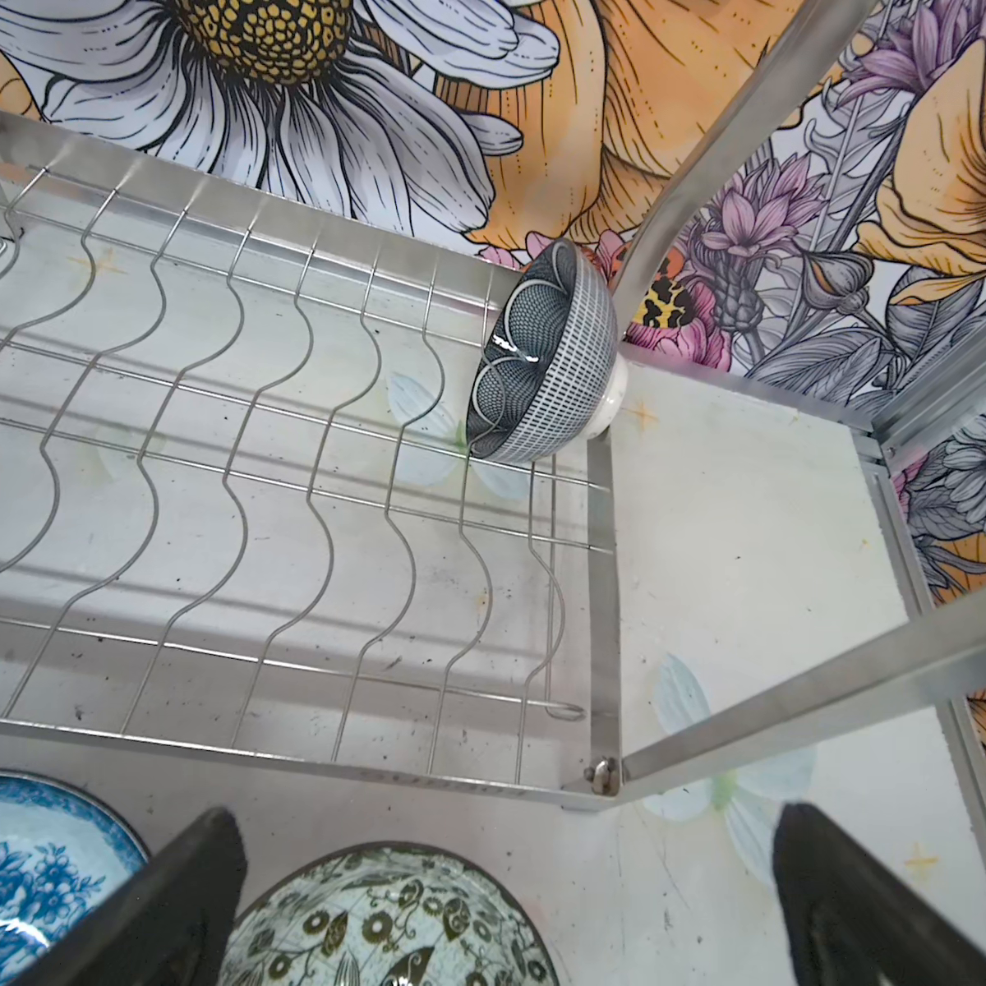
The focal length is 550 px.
**Question:** From the camera's view, is the grey patterned bowl at pixel (x=550, y=375) positioned to the right of the gripper?
A) No
B) Yes
**Answer:** B) Yes

**Question:** gripper goes 500 millimetres forward, fingertips past the grey patterned bowl at pixel (x=550, y=375)?
A) Yes
B) No
**Answer:** A) Yes

